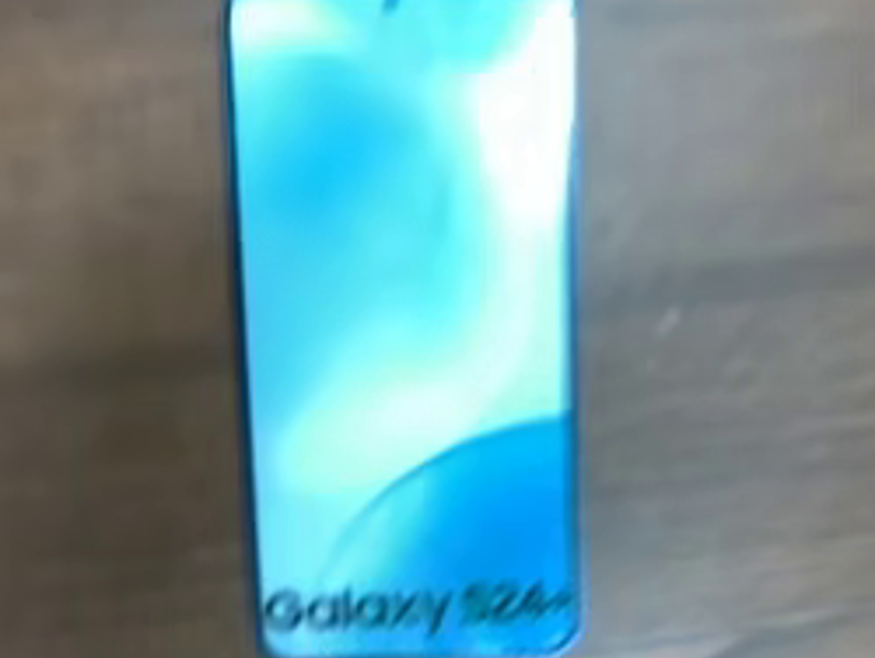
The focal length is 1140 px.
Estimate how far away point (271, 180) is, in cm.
25.1
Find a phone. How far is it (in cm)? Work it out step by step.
Pixel: (397, 68)
Edges: (243, 312), (572, 306)
Span in pixels = √((572 - 243)² + (312 - 306)²) = 329 px
Actual span ≈ 7.3 cm
Distance from the camera = focal length · actual span / span in pixels = 1140 · 7.3 / 329 = 25.3 cm
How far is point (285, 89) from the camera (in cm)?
24.9
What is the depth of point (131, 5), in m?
0.254
